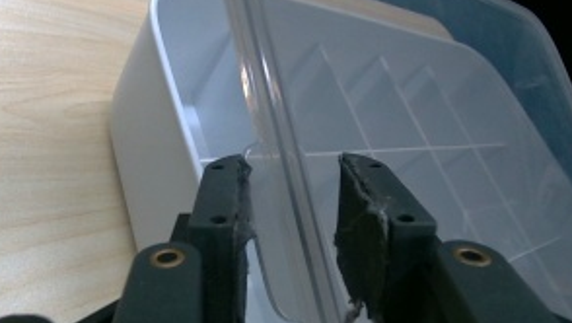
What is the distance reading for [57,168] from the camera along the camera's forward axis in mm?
186

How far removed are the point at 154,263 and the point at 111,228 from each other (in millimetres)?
135

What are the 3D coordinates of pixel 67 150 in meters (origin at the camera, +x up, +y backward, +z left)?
(0.005, -0.192, 0.103)

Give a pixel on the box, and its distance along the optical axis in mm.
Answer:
[139,131], 172 mm

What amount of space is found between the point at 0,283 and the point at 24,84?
0.312 ft

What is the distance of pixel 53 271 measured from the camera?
0.541 feet

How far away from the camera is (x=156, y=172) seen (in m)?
0.16

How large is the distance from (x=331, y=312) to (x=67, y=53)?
19.8 centimetres

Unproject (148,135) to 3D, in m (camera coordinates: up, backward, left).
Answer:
(0.010, -0.165, 0.055)

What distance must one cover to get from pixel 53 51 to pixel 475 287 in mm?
224

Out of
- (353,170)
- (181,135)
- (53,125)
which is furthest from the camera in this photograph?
(53,125)

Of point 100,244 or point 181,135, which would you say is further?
point 100,244

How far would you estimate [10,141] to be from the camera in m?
0.18

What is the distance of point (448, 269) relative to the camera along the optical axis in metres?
0.07

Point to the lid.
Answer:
(430, 109)

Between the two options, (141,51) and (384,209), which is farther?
(141,51)

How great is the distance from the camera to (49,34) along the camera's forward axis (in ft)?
0.71

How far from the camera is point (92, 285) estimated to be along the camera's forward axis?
171mm

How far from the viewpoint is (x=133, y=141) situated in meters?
0.18
